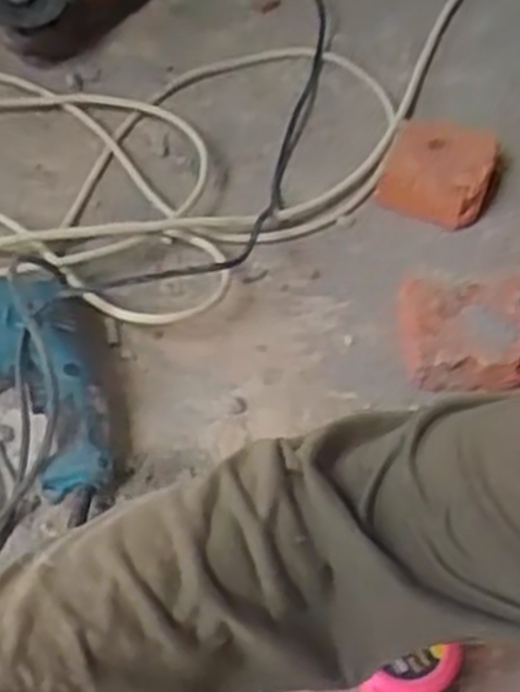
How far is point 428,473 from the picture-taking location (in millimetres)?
392

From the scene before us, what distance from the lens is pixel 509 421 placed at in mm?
396

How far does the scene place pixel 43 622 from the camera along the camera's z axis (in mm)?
365

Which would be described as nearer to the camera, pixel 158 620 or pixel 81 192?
pixel 158 620

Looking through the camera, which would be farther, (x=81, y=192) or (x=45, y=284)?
(x=81, y=192)

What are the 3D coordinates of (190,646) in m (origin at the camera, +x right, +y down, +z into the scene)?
(-0.027, 0.118, 0.388)

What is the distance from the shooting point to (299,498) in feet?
1.333

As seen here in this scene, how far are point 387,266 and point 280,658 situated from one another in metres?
0.657

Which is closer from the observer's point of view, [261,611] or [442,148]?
[261,611]

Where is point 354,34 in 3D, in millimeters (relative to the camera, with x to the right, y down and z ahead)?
(110, -363, 1241)

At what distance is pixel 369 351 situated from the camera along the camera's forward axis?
0.967m

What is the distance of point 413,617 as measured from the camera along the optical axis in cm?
37.7

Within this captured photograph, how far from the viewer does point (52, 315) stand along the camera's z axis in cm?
86.4

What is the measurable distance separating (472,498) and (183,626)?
0.121 metres

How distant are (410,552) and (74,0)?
93.3cm

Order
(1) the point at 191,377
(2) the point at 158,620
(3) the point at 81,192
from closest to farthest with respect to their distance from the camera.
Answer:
1. (2) the point at 158,620
2. (1) the point at 191,377
3. (3) the point at 81,192

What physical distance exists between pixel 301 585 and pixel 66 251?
602 mm

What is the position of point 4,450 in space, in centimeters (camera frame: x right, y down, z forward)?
(-21.8, 8.9, 85.1)

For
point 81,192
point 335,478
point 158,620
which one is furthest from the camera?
point 81,192

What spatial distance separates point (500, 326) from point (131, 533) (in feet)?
1.960

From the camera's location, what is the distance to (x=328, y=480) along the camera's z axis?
41.3cm

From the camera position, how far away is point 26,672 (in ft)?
1.168

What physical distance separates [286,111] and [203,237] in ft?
0.786
